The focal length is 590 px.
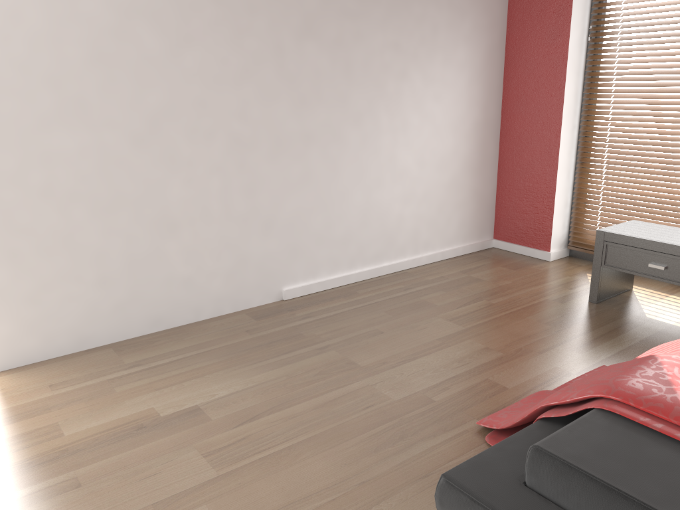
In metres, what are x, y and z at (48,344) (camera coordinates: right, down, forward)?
(-1.34, 0.42, 2.72)

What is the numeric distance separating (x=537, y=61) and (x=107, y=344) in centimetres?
322

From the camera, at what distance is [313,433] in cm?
212

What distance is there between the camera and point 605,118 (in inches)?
152

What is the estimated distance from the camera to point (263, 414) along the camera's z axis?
225cm

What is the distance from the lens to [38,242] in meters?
2.60

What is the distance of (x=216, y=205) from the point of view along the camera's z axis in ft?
10.1

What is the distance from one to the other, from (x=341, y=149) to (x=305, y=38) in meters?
0.65

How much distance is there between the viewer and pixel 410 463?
194 centimetres

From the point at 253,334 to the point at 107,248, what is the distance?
814mm

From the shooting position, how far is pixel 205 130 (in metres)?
2.95

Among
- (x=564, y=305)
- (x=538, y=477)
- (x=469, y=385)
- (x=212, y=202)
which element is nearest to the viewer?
(x=538, y=477)

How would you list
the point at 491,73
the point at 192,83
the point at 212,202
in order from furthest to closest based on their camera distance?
the point at 491,73 > the point at 212,202 > the point at 192,83

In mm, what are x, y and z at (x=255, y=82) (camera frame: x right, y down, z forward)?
(-436, -899, 3060)

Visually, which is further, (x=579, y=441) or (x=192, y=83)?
(x=192, y=83)

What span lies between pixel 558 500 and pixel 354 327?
1658 mm

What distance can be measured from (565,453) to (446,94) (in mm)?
2890

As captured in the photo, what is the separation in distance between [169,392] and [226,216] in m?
1.05

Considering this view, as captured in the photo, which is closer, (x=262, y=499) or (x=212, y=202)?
(x=262, y=499)

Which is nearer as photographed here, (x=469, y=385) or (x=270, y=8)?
(x=469, y=385)

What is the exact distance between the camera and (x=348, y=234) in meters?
3.65

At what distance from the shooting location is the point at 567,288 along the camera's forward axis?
360 centimetres

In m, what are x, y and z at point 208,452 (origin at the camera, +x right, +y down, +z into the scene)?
(-0.45, 0.68, 2.02)
